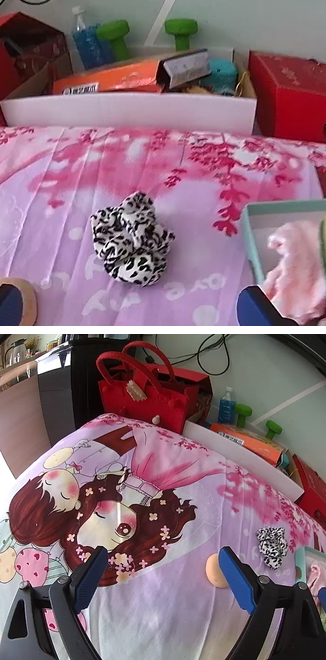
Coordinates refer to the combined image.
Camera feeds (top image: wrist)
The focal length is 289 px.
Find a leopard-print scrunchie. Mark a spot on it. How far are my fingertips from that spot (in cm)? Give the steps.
Where the fingertips would meet: pixel (129, 286), depth ≈ 12.9 cm
Leopard-print scrunchie: pixel (132, 246), depth ≈ 20.5 cm
Ahead = object depth − fingertip depth = 20.5 − 12.9 = 7.6 cm
Right of the fingertips ≈ 0.3 cm
Down from the fingertips ≈ -0.8 cm
Distance = √(ahead² + right² + down²) = √(7.6² + 0.3² + (-0.8)²) = 7.6 cm
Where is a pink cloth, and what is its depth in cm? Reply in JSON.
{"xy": [293, 274], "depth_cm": 14.4}
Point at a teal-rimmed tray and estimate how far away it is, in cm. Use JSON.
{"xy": [251, 246], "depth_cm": 19.9}
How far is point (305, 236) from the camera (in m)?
0.166
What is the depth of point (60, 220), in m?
0.269
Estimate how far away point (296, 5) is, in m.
0.440
